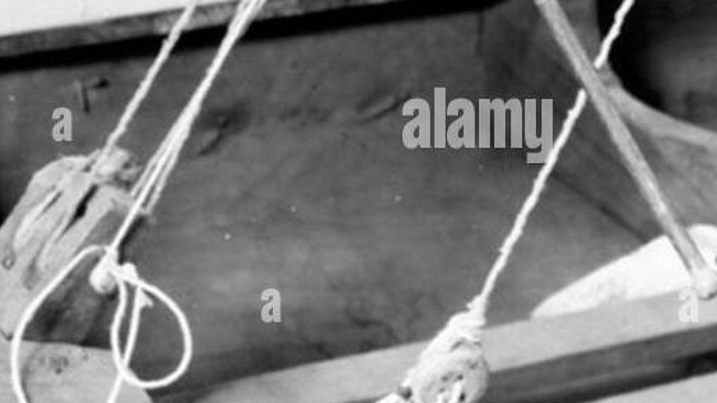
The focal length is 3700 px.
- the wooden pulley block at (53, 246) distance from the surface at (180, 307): 30.9 cm
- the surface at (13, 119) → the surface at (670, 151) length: 20.1 cm
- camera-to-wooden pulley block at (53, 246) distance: 78.6 cm
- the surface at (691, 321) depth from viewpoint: 92.6 cm
